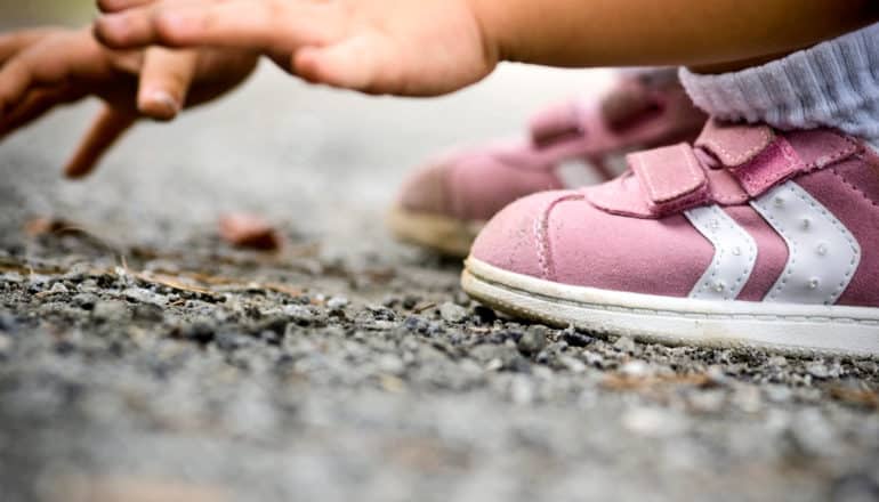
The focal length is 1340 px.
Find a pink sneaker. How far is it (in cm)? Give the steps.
Pixel: (542, 160)
Endpoints: (392, 228), (686, 96)
Size in pixels = sqrt((686 - 392)^2 + (228 - 96)^2) = 322 px
True size: about 10.9 cm
Depth = focal length * true size / size in pixels = 1340 * 10.9 / 322 = 45.4 cm
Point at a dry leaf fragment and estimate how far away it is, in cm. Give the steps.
Pixel: (249, 232)
Endpoints: (219, 223), (280, 242)
Size in pixels = sqrt((280 - 219)^2 + (242 - 223)^2) = 64 px
True size: about 2.2 cm
Depth = focal length * true size / size in pixels = 1340 * 2.2 / 64 = 46.1 cm
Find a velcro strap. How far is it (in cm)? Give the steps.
Pixel: (751, 154)
Endpoints: (702, 132), (800, 171)
Size in pixels = sqrt((800 - 702)^2 + (171 - 132)^2) = 105 px
True size: about 2.7 cm
Depth = focal length * true size / size in pixels = 1340 * 2.7 / 105 = 34.5 cm
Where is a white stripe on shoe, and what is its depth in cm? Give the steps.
Pixel: (808, 247)
Endpoints: (783, 184), (831, 304)
Size in pixels = sqrt((831 - 783)^2 + (304 - 184)^2) = 129 px
True size: about 3.3 cm
Depth = focal length * true size / size in pixels = 1340 * 3.3 / 129 = 34.3 cm
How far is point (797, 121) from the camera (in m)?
0.346
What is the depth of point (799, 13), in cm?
31.6
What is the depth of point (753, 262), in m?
0.342
